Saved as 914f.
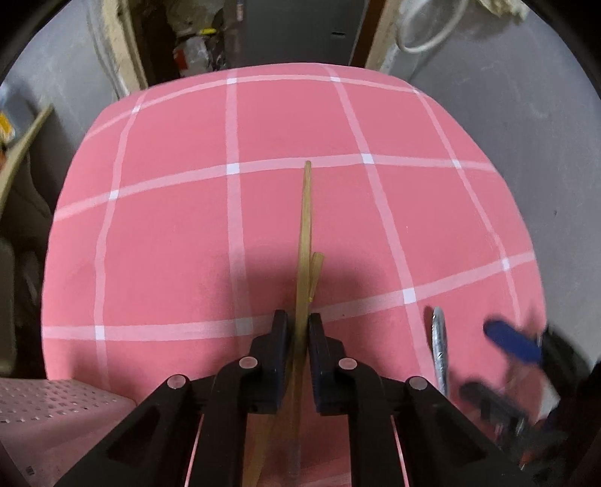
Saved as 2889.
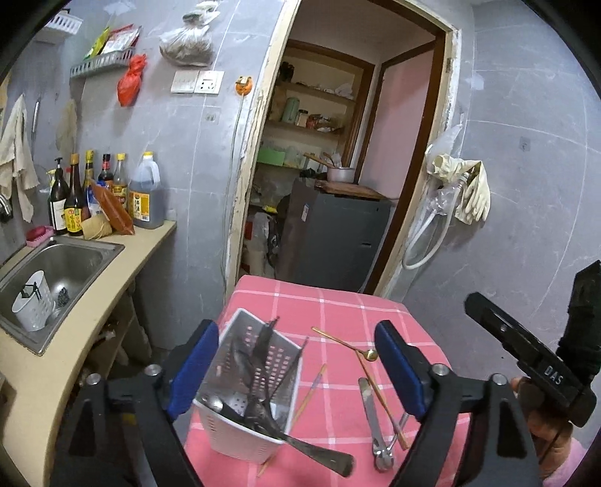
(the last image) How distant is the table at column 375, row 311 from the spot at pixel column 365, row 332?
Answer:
0.082 meters.
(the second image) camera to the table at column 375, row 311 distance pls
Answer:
0.532 meters.
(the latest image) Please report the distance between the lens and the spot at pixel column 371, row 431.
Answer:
0.265 meters.
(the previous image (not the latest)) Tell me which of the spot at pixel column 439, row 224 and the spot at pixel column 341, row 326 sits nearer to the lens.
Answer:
The spot at pixel column 341, row 326.
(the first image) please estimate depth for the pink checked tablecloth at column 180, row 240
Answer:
0.153 meters.
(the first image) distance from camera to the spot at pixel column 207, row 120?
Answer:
0.175 meters.
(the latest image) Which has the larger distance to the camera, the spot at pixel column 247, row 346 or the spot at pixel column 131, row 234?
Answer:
The spot at pixel column 131, row 234.
